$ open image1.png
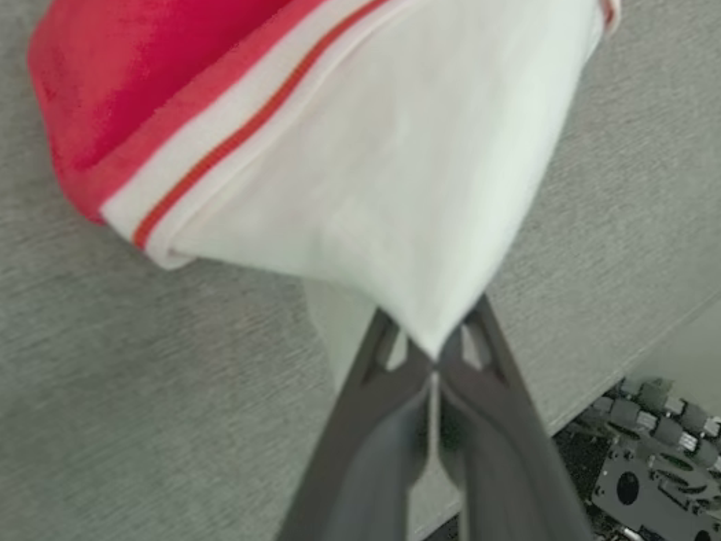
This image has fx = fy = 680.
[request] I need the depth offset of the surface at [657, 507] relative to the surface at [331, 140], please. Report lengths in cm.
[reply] ~38 cm
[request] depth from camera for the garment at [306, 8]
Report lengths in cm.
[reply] ~13 cm
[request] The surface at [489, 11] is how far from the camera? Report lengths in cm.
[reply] ~12 cm
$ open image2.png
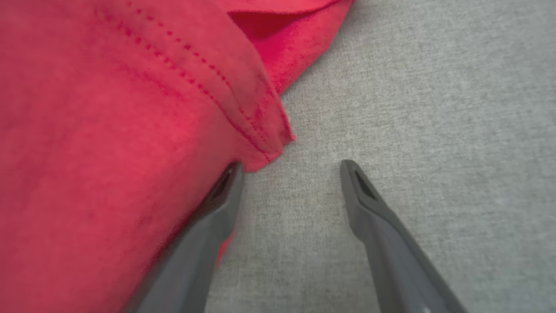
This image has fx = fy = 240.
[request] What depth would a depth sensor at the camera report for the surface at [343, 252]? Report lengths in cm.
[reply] ~9 cm
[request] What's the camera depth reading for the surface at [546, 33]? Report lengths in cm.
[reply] ~10 cm
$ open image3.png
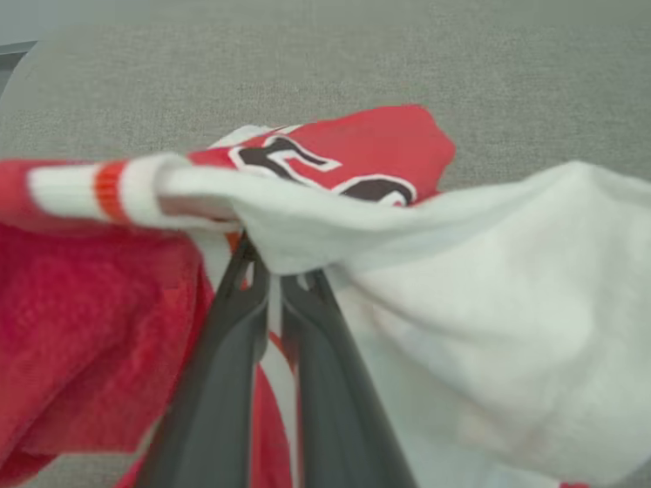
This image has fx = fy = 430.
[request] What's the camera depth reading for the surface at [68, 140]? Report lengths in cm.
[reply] ~26 cm
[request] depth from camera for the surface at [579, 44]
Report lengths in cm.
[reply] ~28 cm
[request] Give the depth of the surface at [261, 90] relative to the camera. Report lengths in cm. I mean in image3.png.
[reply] ~27 cm
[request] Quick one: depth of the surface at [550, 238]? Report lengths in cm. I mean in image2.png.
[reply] ~8 cm
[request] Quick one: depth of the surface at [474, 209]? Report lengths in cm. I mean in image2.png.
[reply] ~9 cm
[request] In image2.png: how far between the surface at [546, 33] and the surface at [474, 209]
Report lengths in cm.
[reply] ~10 cm
